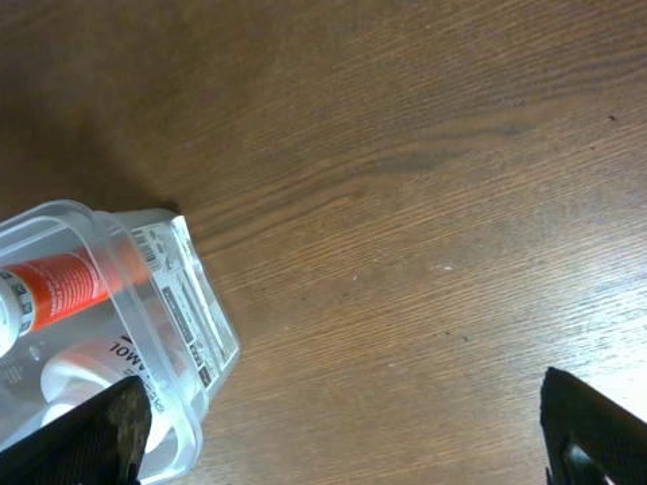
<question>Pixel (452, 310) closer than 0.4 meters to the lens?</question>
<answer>yes</answer>
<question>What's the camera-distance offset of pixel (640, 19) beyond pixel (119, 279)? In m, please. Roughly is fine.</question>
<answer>0.04 meters</answer>
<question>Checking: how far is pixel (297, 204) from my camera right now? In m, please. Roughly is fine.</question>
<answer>0.27 meters</answer>
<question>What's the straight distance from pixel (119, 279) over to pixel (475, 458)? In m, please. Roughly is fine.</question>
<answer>0.24 meters</answer>
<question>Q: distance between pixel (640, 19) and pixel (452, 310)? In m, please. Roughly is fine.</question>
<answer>0.19 meters</answer>
